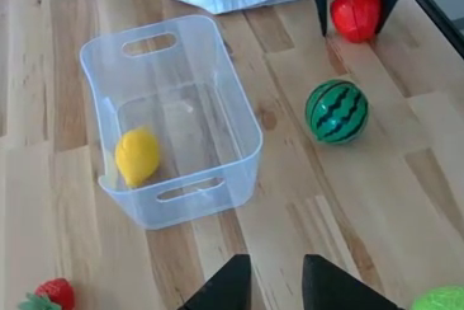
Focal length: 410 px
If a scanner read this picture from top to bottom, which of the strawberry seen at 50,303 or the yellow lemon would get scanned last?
The strawberry.
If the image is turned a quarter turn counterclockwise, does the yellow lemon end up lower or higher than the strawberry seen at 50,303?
Higher.
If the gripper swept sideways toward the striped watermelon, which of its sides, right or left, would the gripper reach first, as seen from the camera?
Left.
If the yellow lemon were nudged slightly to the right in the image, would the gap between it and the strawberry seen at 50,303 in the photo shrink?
No.
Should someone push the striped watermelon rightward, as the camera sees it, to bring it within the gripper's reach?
No.
